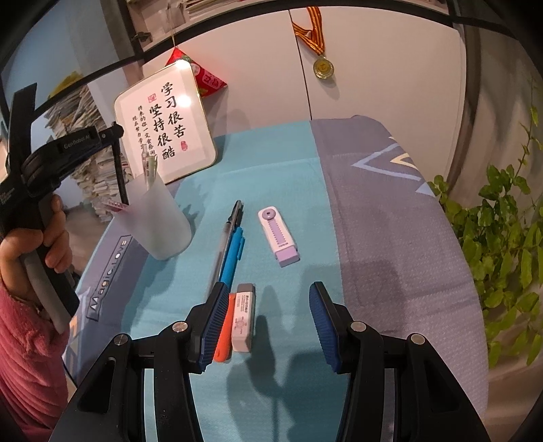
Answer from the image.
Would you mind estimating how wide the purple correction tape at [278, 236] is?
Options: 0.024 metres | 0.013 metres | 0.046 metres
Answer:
0.024 metres
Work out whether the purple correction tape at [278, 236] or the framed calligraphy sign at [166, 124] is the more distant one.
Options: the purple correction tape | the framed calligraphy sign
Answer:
the framed calligraphy sign
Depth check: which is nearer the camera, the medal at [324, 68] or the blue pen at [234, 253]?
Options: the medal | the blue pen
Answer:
the blue pen
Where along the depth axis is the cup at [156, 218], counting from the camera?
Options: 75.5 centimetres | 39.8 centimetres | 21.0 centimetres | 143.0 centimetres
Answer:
21.0 centimetres
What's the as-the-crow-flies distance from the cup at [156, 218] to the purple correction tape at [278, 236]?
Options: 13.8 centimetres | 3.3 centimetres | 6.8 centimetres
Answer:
13.8 centimetres
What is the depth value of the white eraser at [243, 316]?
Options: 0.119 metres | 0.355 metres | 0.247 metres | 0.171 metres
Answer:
0.171 metres
